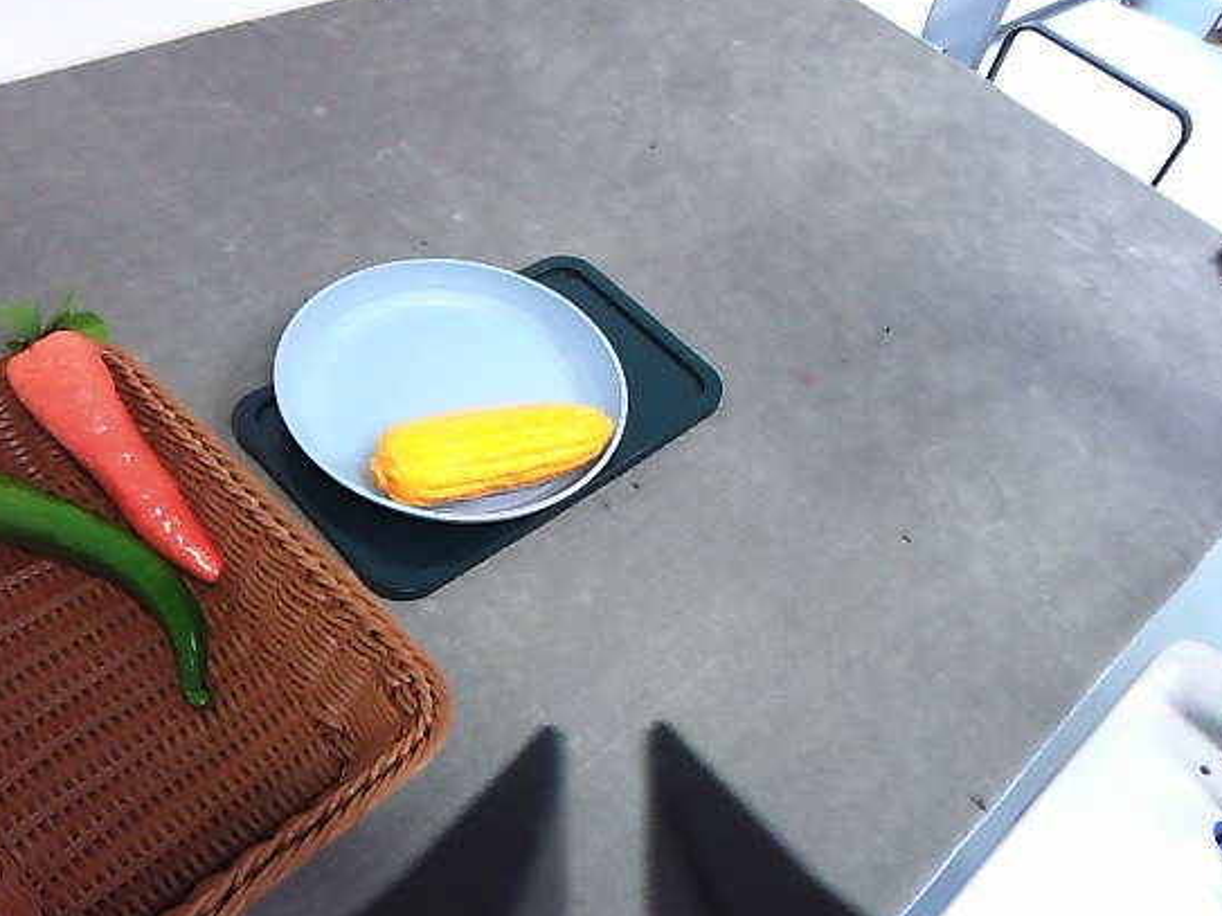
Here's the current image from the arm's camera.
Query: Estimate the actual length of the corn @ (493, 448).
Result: 13.6cm
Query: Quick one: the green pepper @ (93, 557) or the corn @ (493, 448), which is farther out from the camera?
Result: the corn
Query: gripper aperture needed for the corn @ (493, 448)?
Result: 4.8cm
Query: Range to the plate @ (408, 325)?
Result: 64.1cm
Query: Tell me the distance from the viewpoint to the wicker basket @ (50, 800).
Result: 42.5cm
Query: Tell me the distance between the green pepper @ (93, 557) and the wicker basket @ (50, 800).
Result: 10.8cm
